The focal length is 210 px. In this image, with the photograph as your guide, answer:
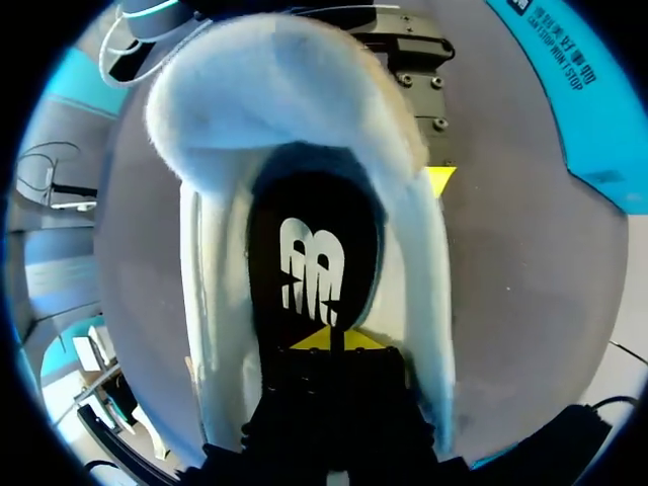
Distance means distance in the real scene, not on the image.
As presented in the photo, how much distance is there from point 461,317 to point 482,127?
14.7 centimetres

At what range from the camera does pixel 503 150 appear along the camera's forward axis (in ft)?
0.385

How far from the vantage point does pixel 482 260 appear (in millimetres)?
127

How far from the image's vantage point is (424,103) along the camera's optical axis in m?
0.069

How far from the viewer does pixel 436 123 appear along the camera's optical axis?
0.071 metres

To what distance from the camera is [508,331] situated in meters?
0.128

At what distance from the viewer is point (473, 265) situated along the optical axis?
5.04 inches

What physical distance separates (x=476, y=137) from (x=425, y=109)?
0.087m

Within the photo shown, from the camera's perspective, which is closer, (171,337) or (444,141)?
(444,141)

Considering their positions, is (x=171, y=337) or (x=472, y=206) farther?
(x=171, y=337)

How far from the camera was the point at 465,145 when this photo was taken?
0.398 ft

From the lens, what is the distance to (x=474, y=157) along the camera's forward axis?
0.121m

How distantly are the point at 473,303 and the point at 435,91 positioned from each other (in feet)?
0.450

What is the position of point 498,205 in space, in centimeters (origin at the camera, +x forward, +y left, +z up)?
(12.2, -11.8, 3.2)

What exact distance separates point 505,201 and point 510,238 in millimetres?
28

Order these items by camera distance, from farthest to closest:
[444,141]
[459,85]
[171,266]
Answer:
[171,266]
[459,85]
[444,141]

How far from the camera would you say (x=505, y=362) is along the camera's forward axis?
0.130 metres

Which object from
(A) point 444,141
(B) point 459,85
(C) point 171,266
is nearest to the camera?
(A) point 444,141

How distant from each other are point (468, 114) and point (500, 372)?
0.741 ft

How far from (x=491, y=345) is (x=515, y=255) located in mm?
77

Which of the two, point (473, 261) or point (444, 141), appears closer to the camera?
point (444, 141)

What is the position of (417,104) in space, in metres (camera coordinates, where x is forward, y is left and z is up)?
(0.070, -0.033, 0.060)

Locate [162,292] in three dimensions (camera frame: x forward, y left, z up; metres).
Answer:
(0.155, 0.174, -0.043)
